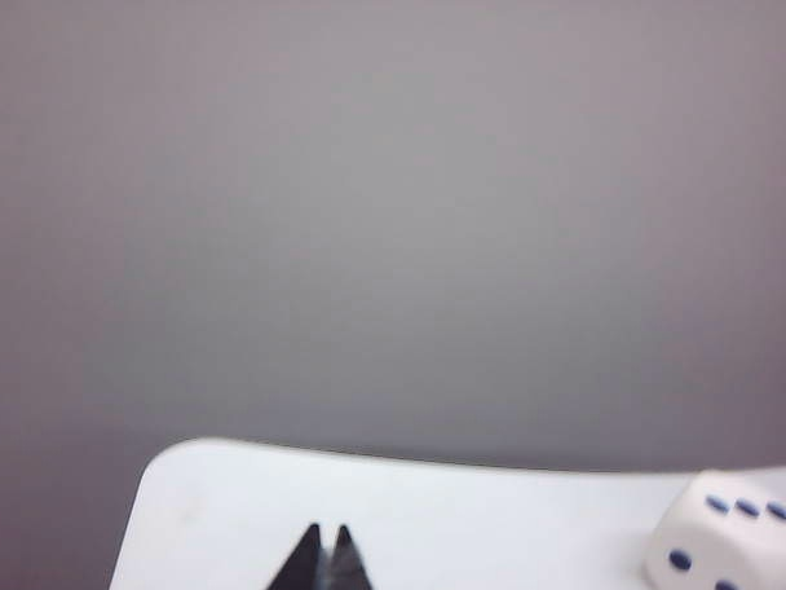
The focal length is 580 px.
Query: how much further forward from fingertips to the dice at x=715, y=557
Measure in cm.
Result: 20.3 cm more.
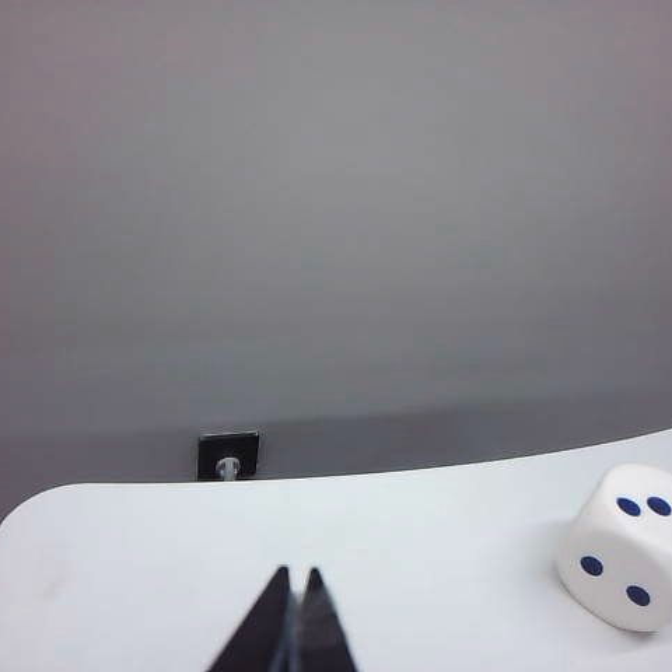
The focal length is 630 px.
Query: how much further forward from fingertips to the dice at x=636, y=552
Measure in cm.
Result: 22.4 cm more.
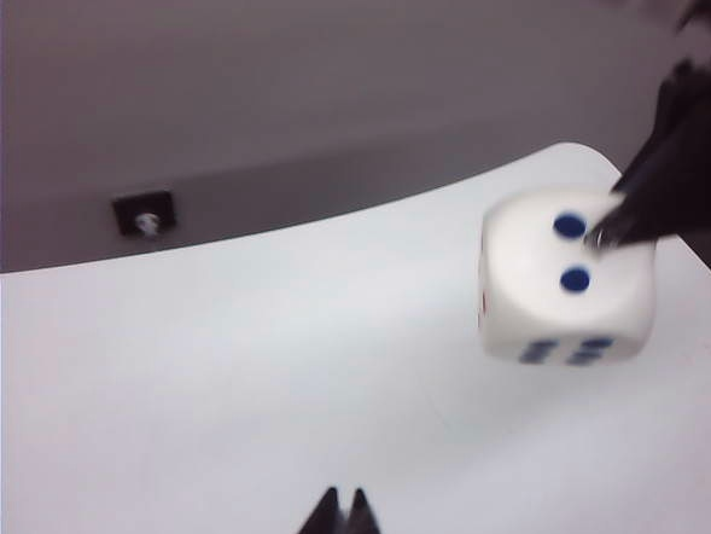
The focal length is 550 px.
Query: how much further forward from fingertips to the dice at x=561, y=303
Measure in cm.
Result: 15.8 cm more.
